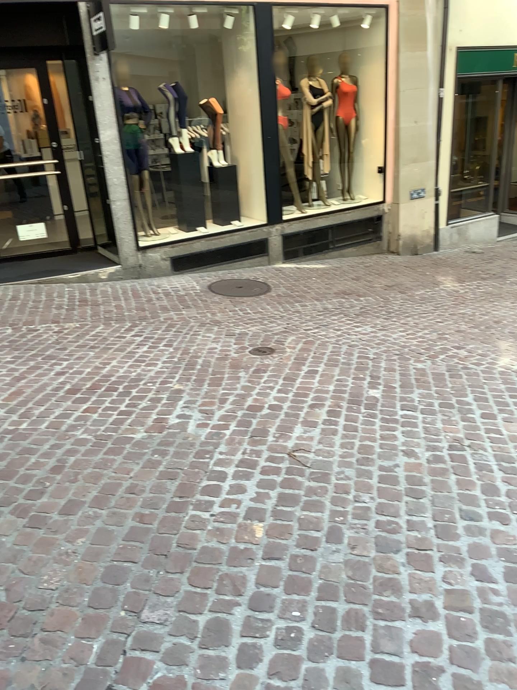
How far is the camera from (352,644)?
5.63 feet

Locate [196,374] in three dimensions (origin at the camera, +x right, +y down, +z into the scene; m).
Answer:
(-0.41, 0.21, 3.74)

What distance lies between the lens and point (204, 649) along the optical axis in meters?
1.73

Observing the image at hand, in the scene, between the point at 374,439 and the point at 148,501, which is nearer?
the point at 148,501

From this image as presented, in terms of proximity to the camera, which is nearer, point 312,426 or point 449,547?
point 449,547

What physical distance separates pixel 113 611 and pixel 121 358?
2367mm

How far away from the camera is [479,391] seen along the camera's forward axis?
3463 millimetres

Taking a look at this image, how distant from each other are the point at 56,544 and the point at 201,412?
1178 millimetres

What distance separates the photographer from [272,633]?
1.76 m

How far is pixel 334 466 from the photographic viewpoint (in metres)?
2.62

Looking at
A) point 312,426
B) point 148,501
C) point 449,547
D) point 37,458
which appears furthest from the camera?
point 312,426

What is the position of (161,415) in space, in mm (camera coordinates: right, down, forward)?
(-538, 396, 3146)

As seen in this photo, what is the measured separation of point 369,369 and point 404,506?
1.57m

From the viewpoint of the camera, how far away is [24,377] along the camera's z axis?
3.73 meters

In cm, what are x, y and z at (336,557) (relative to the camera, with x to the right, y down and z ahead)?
(28, 77, 205)

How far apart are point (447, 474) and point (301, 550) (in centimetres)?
84

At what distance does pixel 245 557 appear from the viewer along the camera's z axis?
2068mm

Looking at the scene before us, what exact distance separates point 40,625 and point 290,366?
7.73 ft

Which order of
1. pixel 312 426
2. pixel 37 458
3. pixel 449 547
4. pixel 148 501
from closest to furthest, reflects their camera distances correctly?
pixel 449 547 < pixel 148 501 < pixel 37 458 < pixel 312 426

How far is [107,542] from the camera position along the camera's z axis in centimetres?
217

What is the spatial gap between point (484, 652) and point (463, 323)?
11.6 ft

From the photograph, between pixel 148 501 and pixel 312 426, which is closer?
pixel 148 501

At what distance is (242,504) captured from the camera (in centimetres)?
236
